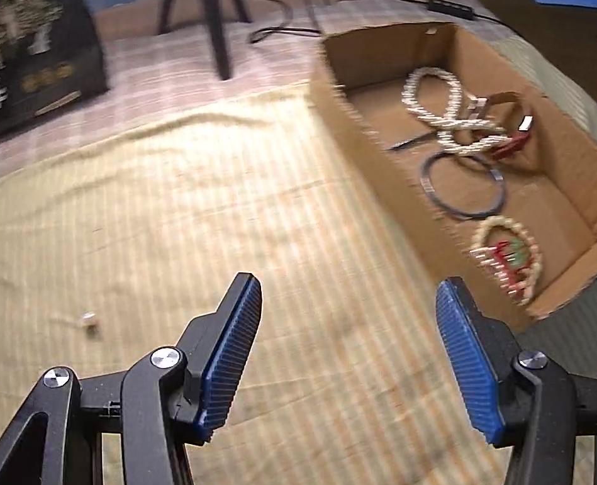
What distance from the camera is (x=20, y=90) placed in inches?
10.89

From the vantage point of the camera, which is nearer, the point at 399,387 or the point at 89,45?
the point at 399,387

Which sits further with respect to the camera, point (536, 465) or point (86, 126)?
point (86, 126)

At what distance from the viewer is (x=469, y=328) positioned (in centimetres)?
8.7

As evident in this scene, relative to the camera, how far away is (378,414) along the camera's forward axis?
0.692 feet

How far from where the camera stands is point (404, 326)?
0.778 ft

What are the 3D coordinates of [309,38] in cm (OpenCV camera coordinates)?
(0.8, -22.5, 38.9)

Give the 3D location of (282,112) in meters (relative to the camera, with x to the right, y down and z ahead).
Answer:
(-0.016, -0.112, 0.323)

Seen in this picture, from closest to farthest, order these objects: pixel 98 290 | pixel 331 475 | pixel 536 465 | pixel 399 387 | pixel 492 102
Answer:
pixel 536 465
pixel 331 475
pixel 399 387
pixel 98 290
pixel 492 102

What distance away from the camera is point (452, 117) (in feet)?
1.022

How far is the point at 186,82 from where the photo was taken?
1.128ft

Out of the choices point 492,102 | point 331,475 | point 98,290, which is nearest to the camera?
point 331,475

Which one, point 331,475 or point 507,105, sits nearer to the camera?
point 331,475

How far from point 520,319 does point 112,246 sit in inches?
10.37

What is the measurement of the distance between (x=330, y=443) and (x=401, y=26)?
33.4 cm

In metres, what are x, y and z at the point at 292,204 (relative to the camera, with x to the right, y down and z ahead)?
(-0.005, -0.027, 0.278)

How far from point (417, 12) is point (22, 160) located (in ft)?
1.652

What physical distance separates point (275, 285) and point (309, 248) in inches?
1.39

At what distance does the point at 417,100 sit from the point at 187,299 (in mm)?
263

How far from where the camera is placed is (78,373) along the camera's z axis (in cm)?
21.1

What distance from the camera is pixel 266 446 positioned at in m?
0.201

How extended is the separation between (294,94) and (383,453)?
296 mm

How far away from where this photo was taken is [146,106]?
1.063ft
